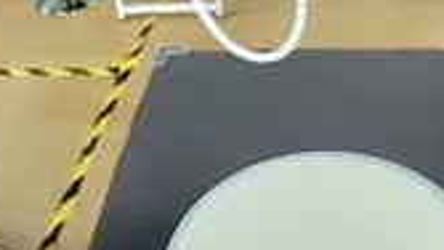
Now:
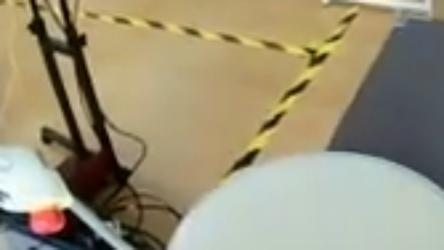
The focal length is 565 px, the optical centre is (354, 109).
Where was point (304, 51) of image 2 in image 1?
[108, 72]
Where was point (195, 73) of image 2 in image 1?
[10, 113]
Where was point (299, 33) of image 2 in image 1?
[101, 54]
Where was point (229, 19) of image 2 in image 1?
[35, 52]
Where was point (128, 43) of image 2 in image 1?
out of view
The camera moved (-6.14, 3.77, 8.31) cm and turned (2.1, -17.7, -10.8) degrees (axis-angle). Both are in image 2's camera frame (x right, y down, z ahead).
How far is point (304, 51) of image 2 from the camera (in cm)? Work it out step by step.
In image 1: (108, 72)
Lens distortion: too large to triangulate
Estimated depth ≈ 197.0 cm
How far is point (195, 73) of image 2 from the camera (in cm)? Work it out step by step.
In image 1: (10, 113)
Lens distortion: too large to triangulate
Estimated depth ≈ 186.9 cm
